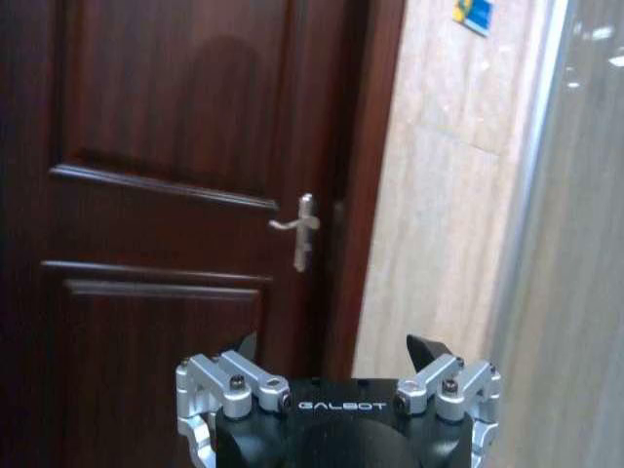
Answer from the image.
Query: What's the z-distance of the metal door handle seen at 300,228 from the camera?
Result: about 0.720 m
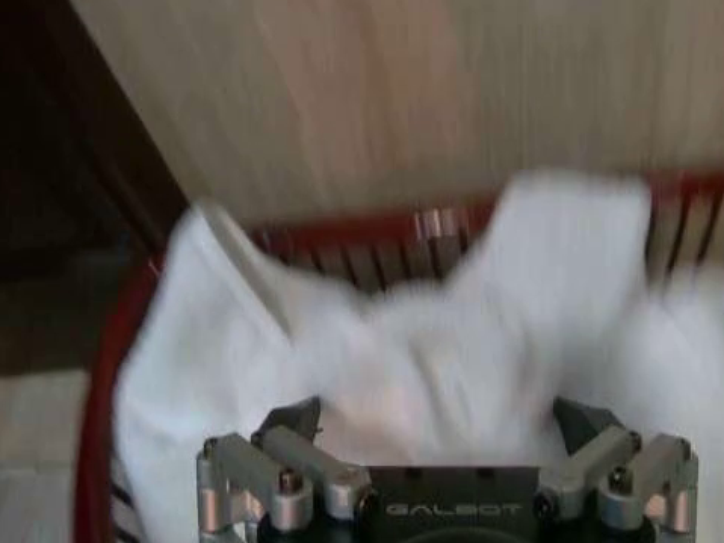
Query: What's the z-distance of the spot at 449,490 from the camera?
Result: about 0.136 m
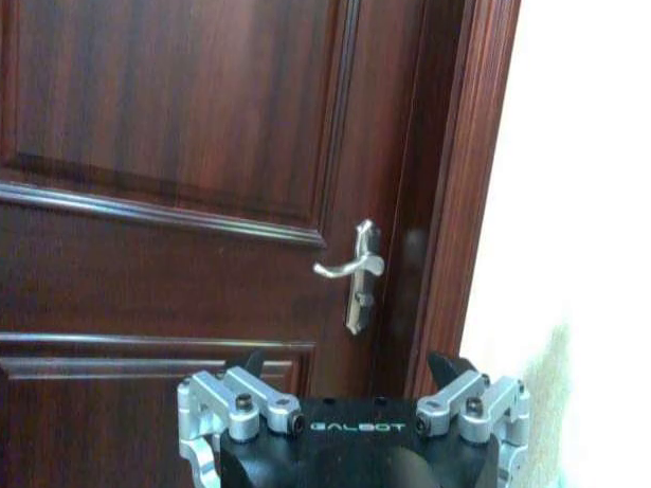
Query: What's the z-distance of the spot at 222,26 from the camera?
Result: about 0.432 m
